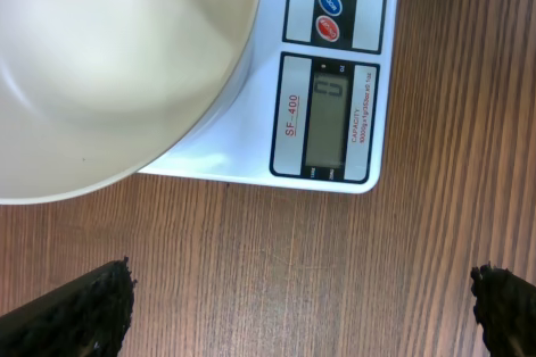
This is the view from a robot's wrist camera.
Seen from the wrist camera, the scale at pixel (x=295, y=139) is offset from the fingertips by one centimetre to the left.
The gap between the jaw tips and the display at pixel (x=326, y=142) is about twelve centimetres.
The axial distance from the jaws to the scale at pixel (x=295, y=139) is eleven centimetres.
